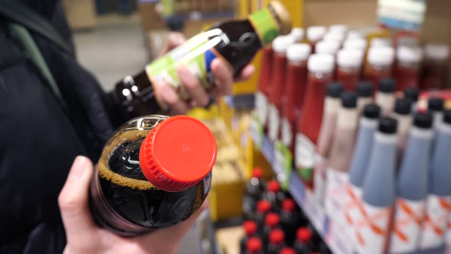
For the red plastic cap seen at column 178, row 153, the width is 3.6 cm.
